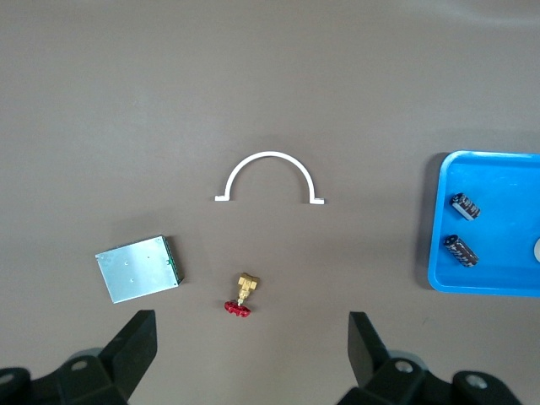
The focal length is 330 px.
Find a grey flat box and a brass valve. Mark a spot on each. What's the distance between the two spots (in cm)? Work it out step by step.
Grey flat box: at (137, 268), depth ~ 59.8 cm
Brass valve: at (241, 297), depth ~ 61.4 cm
Offset in the image plane ~ 19.9 cm
Depth offset = 61.4 - 59.8 = 1.6 cm
Total distance = sqrt(offset in the image plane**2 + depth offset**2) = sqrt(19.9**2 + 1.6**2) = 20.0 cm
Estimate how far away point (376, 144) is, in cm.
60.2
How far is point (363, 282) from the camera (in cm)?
63.6
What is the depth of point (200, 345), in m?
0.65
